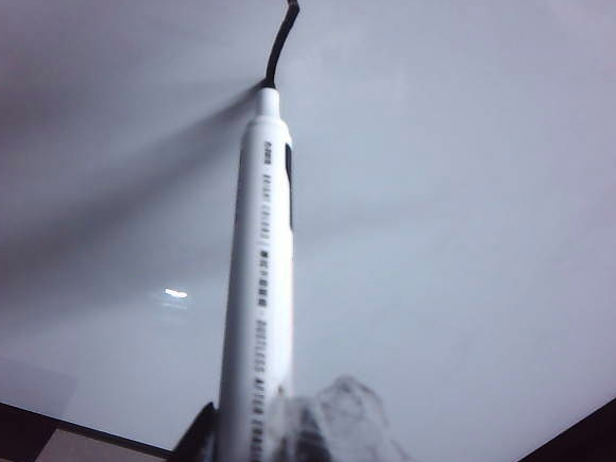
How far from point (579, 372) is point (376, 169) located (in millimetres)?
156

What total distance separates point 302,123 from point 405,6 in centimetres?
5.0

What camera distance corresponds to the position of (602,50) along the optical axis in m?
0.136

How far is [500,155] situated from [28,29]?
0.164 m

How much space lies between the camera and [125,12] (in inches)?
5.97

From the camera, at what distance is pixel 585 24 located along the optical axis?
13.2 centimetres

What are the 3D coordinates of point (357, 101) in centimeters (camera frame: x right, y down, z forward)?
(1.6, -4.3, 15.9)

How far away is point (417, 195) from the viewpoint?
182mm

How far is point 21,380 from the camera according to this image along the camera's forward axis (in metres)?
0.350

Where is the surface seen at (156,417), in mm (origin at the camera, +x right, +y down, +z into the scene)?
(-111, 137, 355)

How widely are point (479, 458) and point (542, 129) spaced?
0.249m

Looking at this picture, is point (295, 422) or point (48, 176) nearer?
point (295, 422)

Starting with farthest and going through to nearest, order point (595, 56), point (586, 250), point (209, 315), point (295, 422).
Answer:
1. point (209, 315)
2. point (586, 250)
3. point (595, 56)
4. point (295, 422)

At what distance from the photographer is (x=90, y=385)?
336 millimetres

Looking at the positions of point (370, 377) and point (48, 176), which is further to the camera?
point (370, 377)

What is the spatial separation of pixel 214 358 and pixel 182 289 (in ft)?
0.204

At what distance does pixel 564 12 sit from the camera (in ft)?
0.428

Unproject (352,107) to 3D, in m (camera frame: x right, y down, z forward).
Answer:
(0.015, -0.041, 0.161)

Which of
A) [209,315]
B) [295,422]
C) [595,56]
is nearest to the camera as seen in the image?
[295,422]

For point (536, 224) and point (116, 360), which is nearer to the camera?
point (536, 224)

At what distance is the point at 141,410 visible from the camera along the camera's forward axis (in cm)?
35.1

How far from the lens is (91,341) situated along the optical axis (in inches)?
11.69

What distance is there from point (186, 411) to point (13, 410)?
6.06 inches
